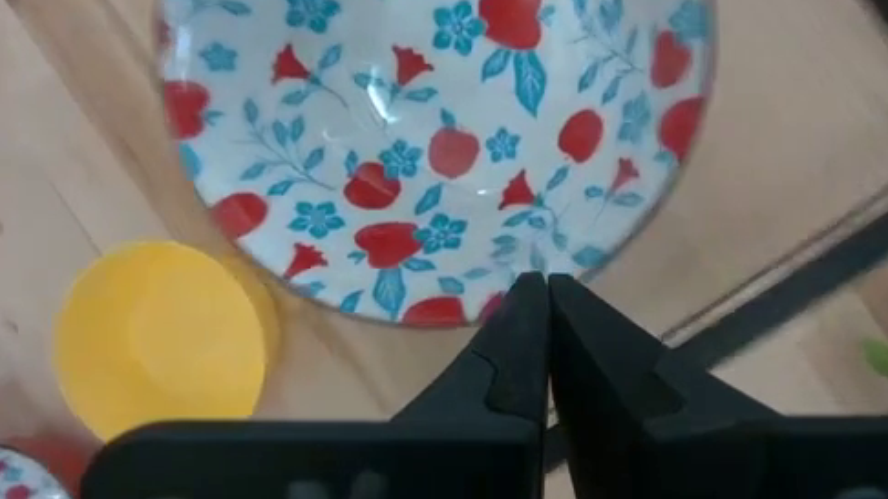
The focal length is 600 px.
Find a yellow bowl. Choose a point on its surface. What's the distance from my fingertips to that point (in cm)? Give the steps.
Where the fingertips would meet: at (546, 294), depth: about 10.9 cm
Yellow bowl: at (167, 324), depth: about 35.3 cm
Ahead = object depth - fingertip depth = 35.3 - 10.9 = 24.4 cm
Right of the fingertips: about -20.3 cm
Down from the fingertips: about 6.0 cm
Total distance = sqrt(ahead^2 + right^2 + down^2) = sqrt(24.4^2 + (-20.3)^2 + 6.0^2) = 32.3 cm
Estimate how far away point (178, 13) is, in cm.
13.6
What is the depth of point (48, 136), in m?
0.361
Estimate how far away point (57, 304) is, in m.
0.367
